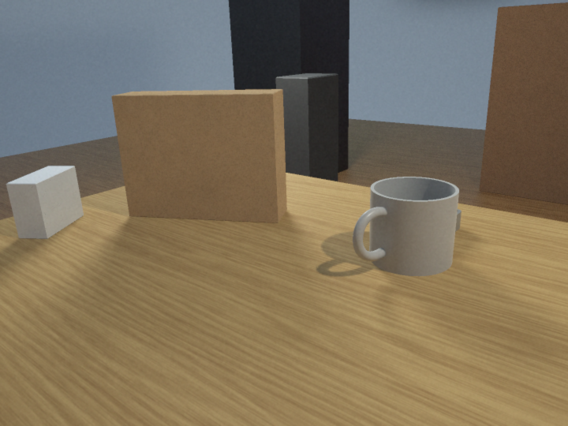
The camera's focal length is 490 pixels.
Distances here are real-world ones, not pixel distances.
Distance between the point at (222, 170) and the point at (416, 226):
10.7 inches
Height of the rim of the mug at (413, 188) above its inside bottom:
2.8 inches
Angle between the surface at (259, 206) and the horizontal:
90°
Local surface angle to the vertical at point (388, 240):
1°
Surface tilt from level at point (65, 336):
0°
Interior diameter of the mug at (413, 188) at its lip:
3.2 inches
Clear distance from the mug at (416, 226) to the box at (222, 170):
5.6 inches
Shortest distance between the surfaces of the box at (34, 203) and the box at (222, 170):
2.7 inches
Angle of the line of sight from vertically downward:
71°
